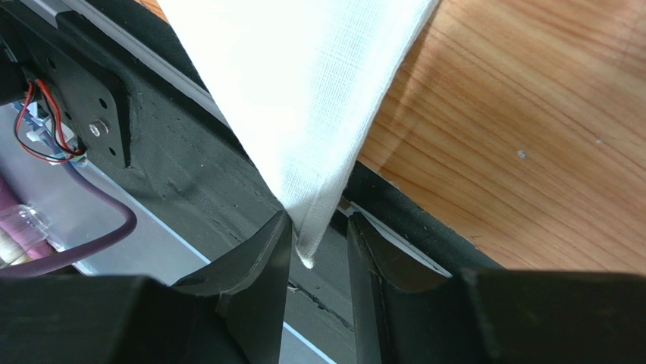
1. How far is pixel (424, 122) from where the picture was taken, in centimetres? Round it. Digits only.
10
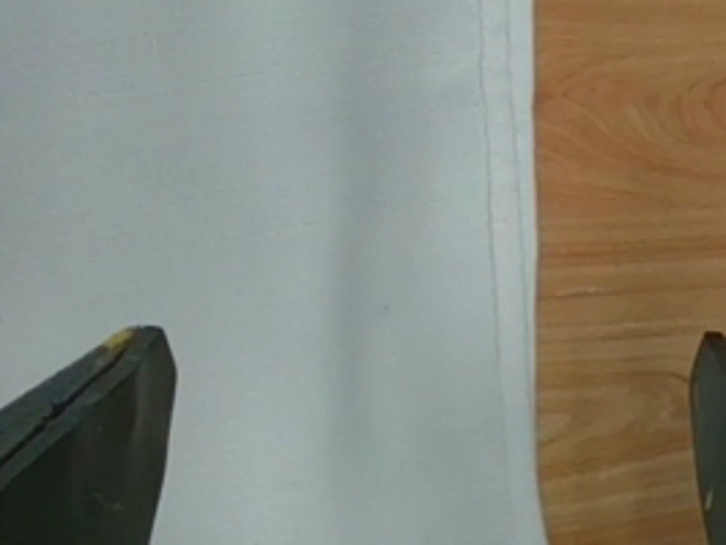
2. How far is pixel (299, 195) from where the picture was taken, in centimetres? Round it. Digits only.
29
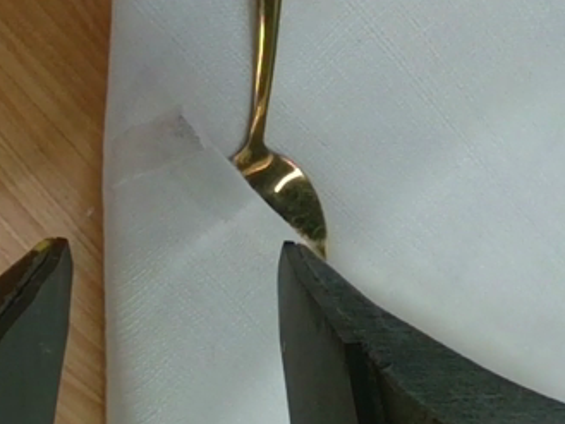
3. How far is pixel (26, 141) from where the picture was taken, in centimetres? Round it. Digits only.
16
